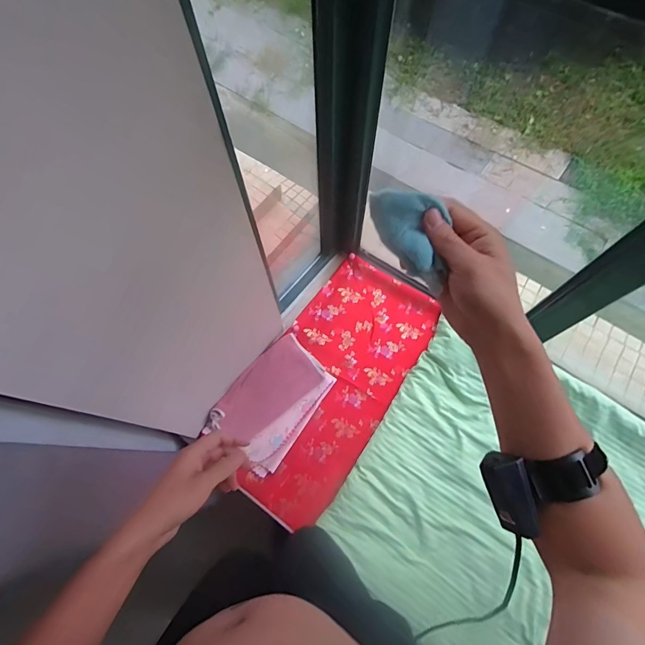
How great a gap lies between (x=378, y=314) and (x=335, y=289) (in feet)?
0.565

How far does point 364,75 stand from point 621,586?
2.750 ft

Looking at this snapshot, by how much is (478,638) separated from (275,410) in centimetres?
71.9

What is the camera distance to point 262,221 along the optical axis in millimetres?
1648

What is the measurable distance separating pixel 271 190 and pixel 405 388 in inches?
42.07

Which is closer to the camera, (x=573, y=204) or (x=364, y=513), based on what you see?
(x=364, y=513)

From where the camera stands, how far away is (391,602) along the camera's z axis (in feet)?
2.990

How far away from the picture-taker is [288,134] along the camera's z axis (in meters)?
2.273

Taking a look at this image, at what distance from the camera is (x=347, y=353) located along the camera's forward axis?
118.9 cm

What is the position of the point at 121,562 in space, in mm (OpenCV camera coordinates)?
(-204, 243, 373)

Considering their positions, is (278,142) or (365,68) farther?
(278,142)

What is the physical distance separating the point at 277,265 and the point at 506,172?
190.4 centimetres

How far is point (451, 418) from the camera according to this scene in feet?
3.480

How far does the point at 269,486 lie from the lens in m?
1.038

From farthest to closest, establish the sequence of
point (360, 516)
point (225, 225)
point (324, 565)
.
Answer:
point (360, 516)
point (324, 565)
point (225, 225)

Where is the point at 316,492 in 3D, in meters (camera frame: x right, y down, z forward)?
(-0.018, 0.494, 1.068)

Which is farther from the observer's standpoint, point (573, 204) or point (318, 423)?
point (573, 204)

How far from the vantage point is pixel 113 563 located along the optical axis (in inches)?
14.51

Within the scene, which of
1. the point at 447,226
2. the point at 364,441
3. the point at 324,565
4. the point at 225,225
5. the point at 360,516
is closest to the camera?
the point at 447,226

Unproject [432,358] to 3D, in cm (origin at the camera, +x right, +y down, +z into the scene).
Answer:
(34.1, 11.1, 113.9)

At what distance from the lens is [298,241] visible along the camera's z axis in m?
1.356

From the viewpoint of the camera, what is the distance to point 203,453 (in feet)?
1.491

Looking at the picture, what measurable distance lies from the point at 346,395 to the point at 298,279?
430 mm
